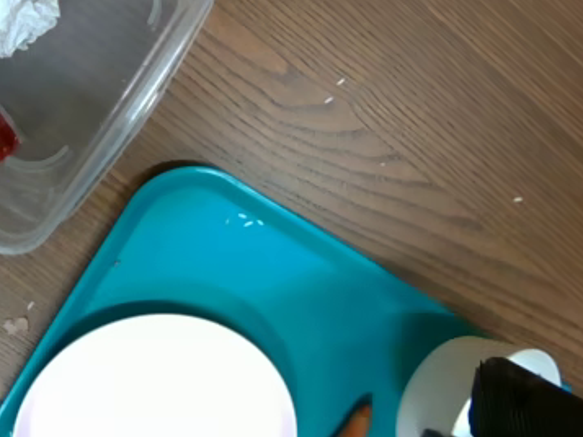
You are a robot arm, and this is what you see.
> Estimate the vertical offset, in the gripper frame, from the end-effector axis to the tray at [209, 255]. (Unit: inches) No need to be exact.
5 down
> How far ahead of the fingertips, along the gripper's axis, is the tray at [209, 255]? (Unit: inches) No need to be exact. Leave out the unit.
9
